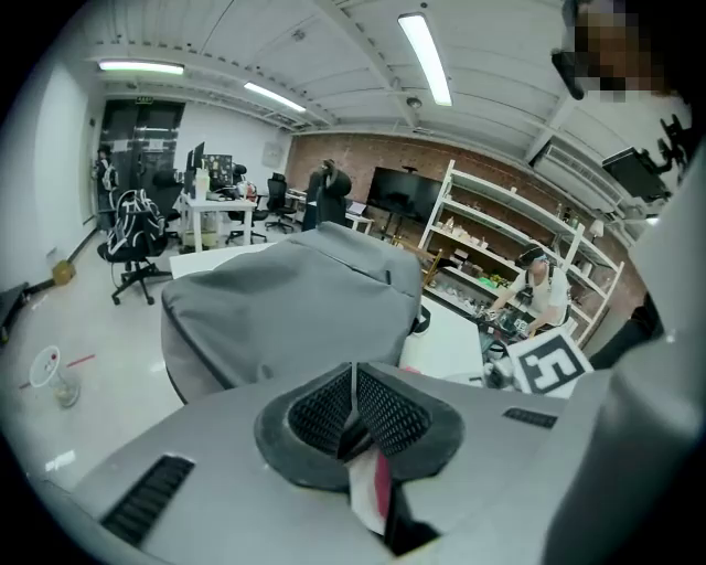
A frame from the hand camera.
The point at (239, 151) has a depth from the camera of 3.1 m.
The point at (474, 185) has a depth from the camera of 2.0 m.
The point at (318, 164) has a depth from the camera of 3.8 m.
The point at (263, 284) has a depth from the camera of 0.2 m.
